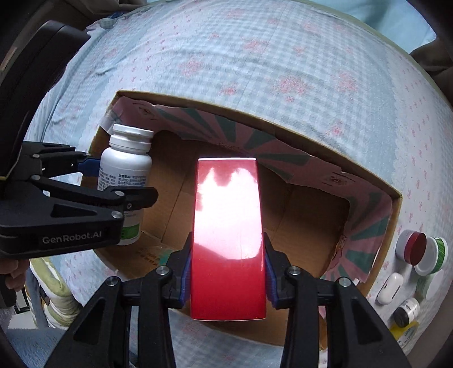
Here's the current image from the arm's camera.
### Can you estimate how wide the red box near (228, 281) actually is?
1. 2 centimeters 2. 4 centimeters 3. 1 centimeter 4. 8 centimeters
2.

